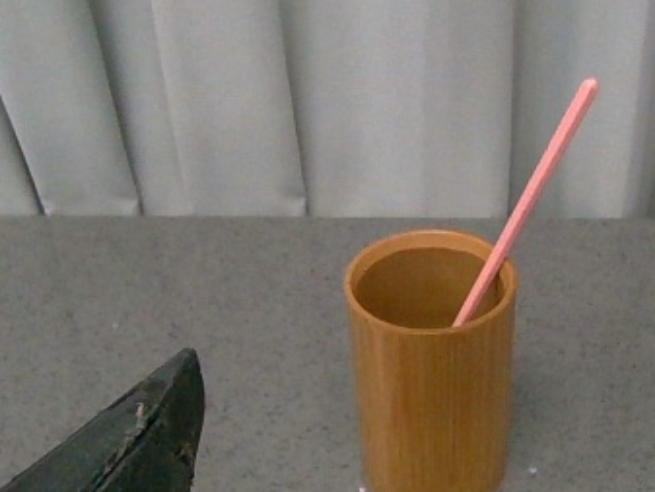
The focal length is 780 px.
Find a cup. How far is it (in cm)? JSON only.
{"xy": [430, 380], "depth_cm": 34.9}
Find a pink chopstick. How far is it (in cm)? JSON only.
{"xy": [586, 94], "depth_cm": 35.8}
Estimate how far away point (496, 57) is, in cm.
59.3
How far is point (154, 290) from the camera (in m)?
0.57
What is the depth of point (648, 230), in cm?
63.6
